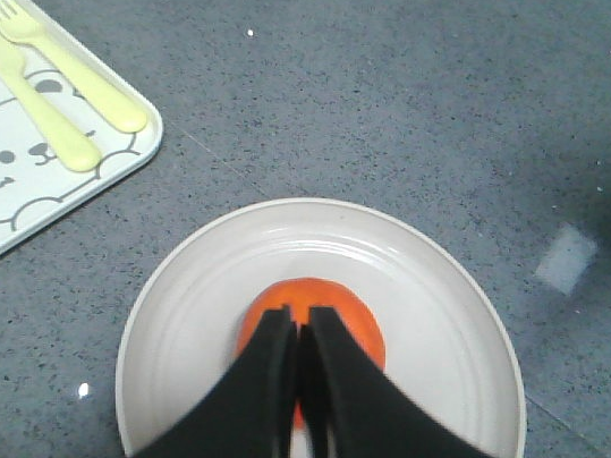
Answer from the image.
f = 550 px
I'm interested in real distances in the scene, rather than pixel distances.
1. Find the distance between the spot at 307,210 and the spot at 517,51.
0.275 m
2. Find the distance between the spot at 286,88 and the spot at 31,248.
0.207 m
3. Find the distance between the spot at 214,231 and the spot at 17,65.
0.193 m
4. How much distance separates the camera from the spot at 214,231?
0.307 m
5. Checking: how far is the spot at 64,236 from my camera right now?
0.318 m
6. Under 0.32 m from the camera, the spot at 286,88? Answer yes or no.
No
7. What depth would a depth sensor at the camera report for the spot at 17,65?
0.372 m
